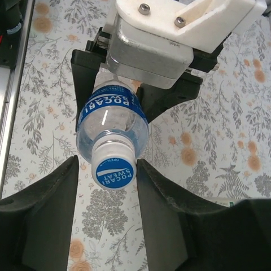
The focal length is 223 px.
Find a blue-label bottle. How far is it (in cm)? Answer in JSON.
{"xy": [111, 116], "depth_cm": 17.4}
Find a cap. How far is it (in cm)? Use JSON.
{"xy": [113, 169], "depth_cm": 14.2}
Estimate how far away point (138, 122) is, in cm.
17.9
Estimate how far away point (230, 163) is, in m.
0.539
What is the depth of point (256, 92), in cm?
62.2
